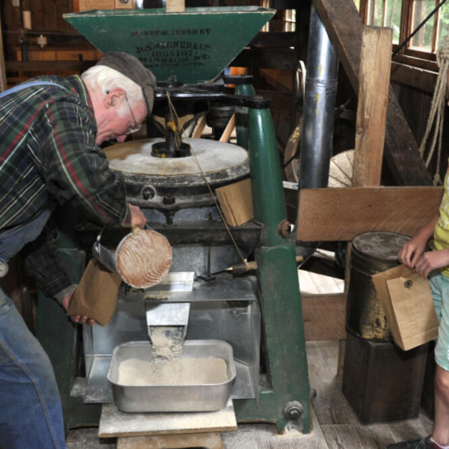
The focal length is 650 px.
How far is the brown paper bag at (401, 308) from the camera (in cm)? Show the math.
Opposite edges: (395, 266), (422, 345)
Real size ≈ 28.2 cm
Size in pixels = √((422 − 395)² + (345 − 266)²) = 83 px
Depth = focal length × real size / size in pixels = 650 × 28.2 / 83 = 220.8 cm
